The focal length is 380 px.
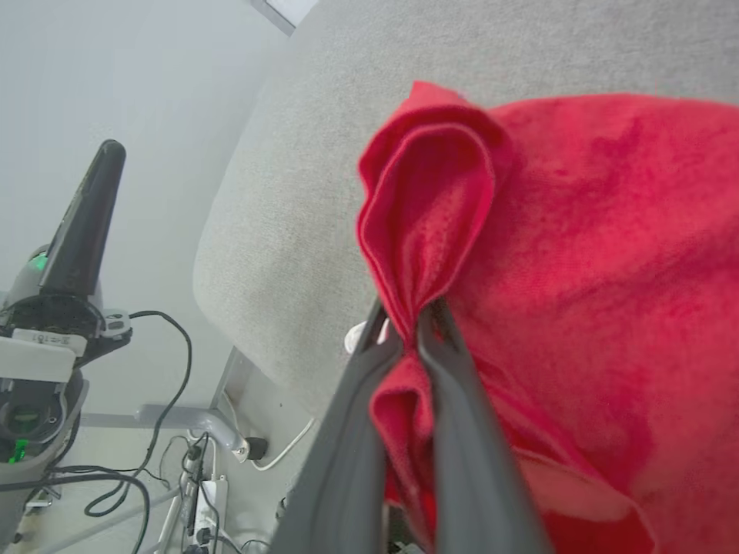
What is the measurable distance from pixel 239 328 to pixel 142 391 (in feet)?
3.379

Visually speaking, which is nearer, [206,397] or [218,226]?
[218,226]

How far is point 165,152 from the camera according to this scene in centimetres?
86.8

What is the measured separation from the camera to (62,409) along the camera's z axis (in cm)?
24.2

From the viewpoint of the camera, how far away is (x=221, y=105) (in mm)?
881

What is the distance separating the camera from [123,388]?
46.26 inches

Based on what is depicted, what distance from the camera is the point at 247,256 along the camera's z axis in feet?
1.364

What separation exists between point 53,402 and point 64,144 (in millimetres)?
755

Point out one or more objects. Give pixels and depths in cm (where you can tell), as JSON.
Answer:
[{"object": "garment", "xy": [648, 269]}, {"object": "stand", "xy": [195, 420], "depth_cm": 136.5}]

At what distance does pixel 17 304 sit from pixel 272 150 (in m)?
0.300

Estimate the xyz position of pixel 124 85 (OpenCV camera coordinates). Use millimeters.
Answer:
(-496, -390, 797)

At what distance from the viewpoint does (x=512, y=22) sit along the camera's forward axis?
228 mm

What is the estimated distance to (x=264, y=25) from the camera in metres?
0.926

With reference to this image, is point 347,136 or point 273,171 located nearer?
point 347,136

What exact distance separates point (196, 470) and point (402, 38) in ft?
5.294

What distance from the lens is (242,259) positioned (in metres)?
0.423

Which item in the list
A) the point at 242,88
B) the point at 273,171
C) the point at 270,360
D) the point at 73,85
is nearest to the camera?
the point at 270,360

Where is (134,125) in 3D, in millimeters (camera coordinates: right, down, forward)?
(-496, -321, 837)
